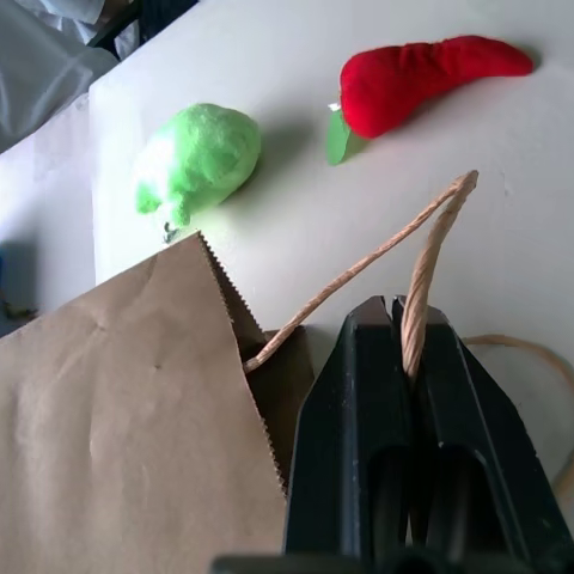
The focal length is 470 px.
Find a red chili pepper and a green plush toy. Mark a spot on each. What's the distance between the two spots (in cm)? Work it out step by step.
Red chili pepper: pixel (388, 80), depth ≈ 25.0 cm
Green plush toy: pixel (201, 156), depth ≈ 27.3 cm
Offset across the image ≈ 11.2 cm
Depth offset = 27.3 − 25.0 = 2.3 cm
Straight-line distance = √(offset across the image² + depth offset²) = √(11.2² + 2.3²) = 11.4 cm
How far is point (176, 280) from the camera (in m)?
0.150
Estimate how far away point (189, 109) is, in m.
0.290
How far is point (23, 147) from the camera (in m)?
0.553
